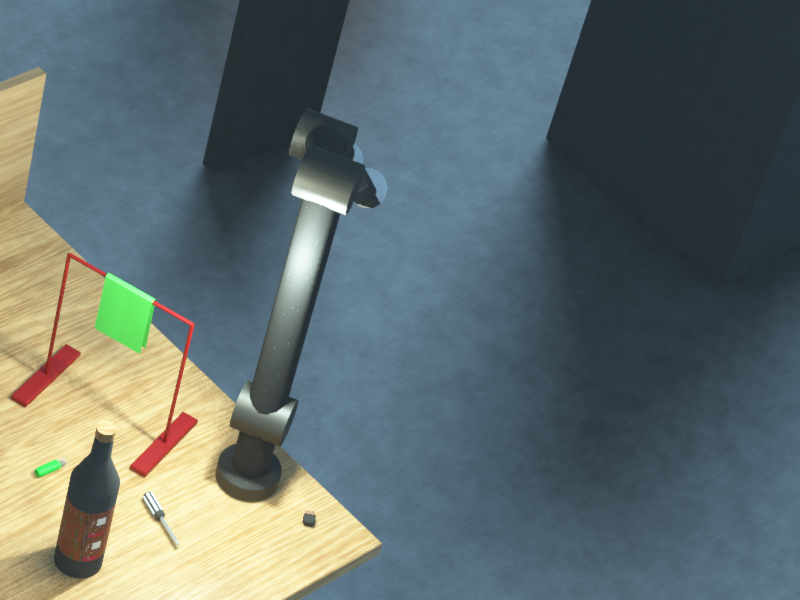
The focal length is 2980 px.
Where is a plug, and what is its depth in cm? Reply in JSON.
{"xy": [50, 467], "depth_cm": 475.1}
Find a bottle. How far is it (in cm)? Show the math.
Position in the image: (89, 508)
Endpoints: (67, 494), (115, 504)
Size in pixels = sqrt((115 - 67)^2 + (504 - 494)^2) = 49 px
Physical size ≈ 7.4 cm
Distance from the camera = focal length * physical size / size in pixels = 2980 * 7.4 / 49 = 450.0 cm
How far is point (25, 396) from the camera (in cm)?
485.3
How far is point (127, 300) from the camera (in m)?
4.703
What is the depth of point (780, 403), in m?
6.237
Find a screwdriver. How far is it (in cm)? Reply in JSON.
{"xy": [158, 512], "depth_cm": 472.7}
